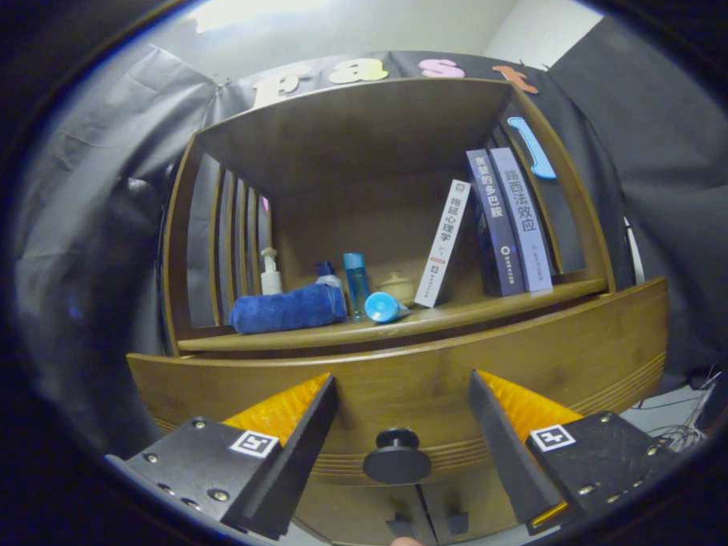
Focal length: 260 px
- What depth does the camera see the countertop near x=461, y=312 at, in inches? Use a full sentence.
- Looking through the camera, the countertop near x=461, y=312 is about 9.9 in away.
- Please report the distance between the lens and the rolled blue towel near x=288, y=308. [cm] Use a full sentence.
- Relative to the camera, the rolled blue towel near x=288, y=308 sits at a depth of 36.2 cm.
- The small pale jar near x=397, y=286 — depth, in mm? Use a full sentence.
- The small pale jar near x=397, y=286 appears at a camera distance of 504 mm.
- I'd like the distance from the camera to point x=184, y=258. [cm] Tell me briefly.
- Looking through the camera, point x=184, y=258 is about 30.7 cm away.
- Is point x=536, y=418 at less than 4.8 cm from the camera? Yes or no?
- No.
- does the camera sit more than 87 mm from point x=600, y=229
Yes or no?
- Yes.
